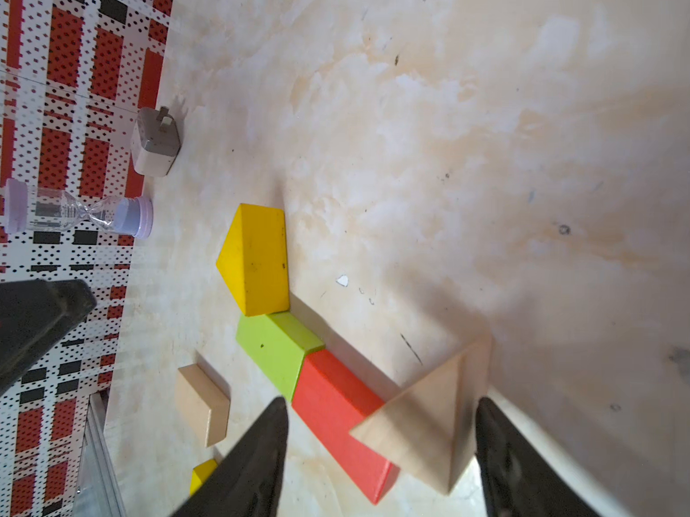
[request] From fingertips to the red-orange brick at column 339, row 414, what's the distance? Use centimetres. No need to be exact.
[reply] 5 cm in a straight line.
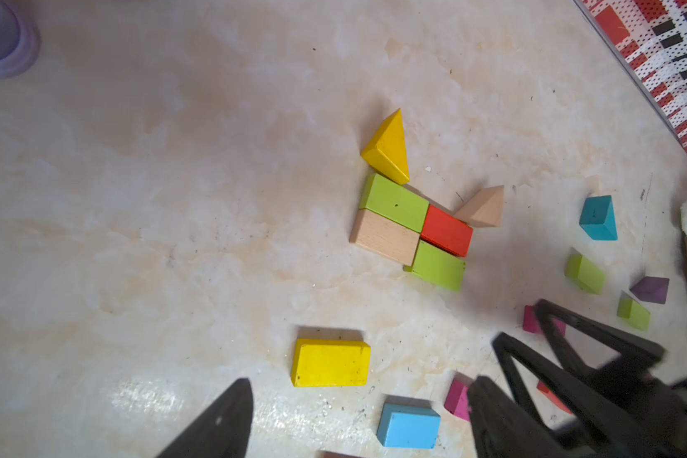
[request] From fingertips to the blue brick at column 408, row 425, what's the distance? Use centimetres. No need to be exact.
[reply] 19 cm in a straight line.
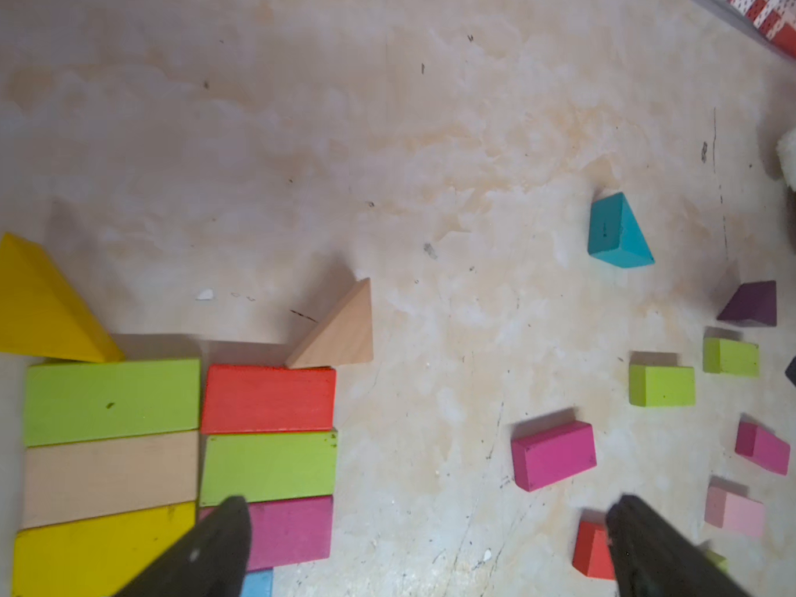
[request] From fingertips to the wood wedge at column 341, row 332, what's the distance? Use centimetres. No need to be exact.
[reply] 11 cm in a straight line.
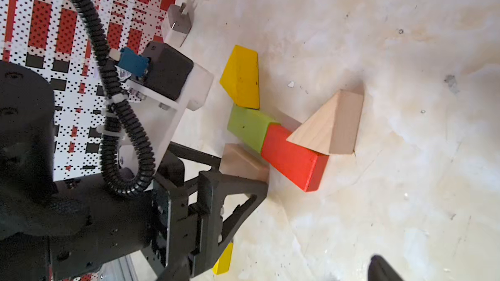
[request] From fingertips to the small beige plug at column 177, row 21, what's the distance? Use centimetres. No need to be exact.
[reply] 38 cm in a straight line.
